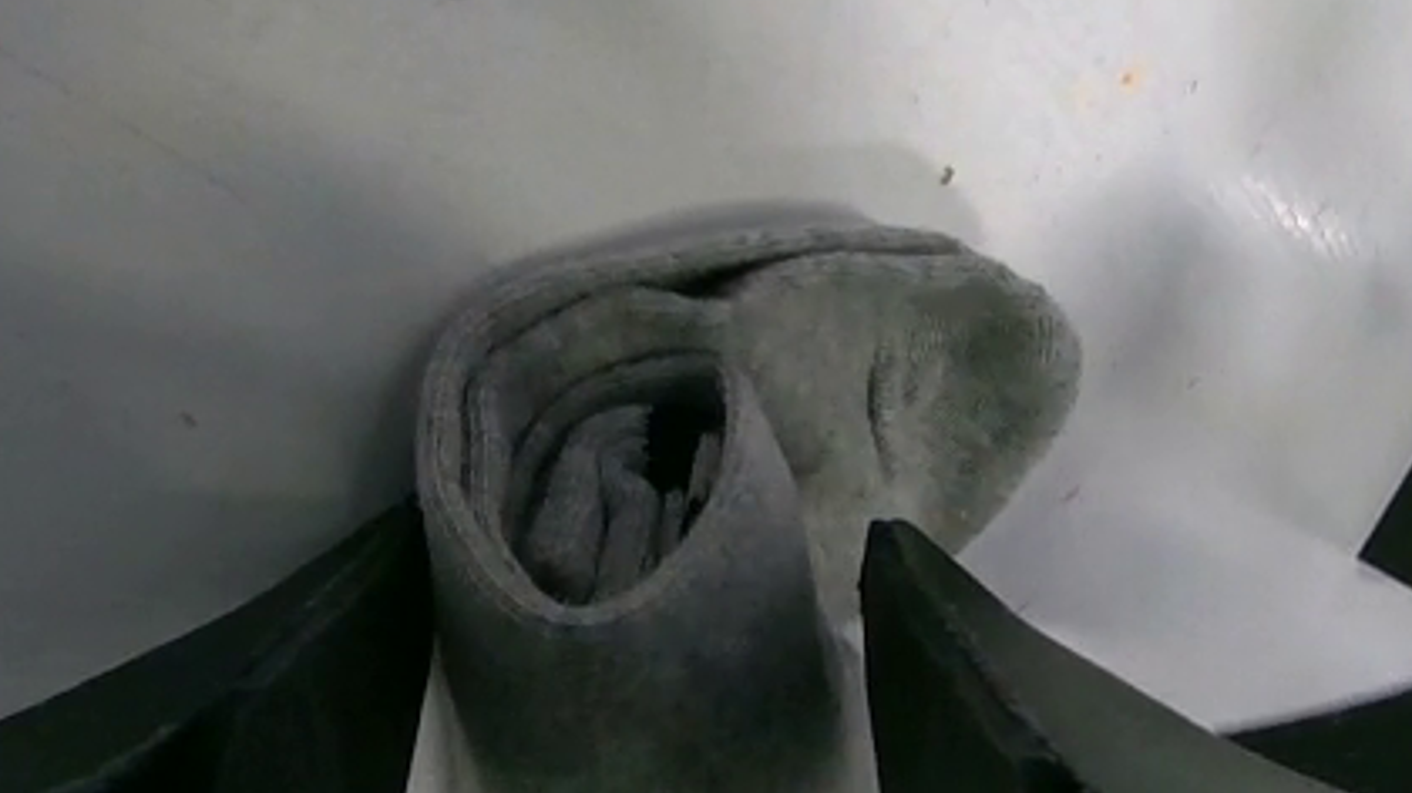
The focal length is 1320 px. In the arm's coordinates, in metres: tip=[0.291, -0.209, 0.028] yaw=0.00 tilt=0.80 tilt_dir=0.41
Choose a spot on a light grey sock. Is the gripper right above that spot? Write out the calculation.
Light grey sock: at (670, 435)
Spot straight below the gripper: (645, 541)
Error right in the picture ≈ 0.008 m
Error up in the picture ≈ 0.008 m
Picture right, in the arm's axes = (cos(yaw), sin(yaw)) = (cos(0.00), sin(0.00)) = (1.000, 0.000)
Picture up, in the arm's axes = (-sin(yaw), cos(yaw)) = (0.000, 1.000)
Move = error right × picture right + error up × picture up = 0.008 × (1.000, 0.000) + 0.008 × (0.000, 1.000) = (0.008, 0.008) m
Goal = tip + move = (0.291, -0.209) + (0.008, 0.008) = (0.299, -0.201) m
Distance to move = √(0.008² + 0.008²) = 0.011 m
Lined up (within 0.02 m)? 0.011 < 0.02, so yes
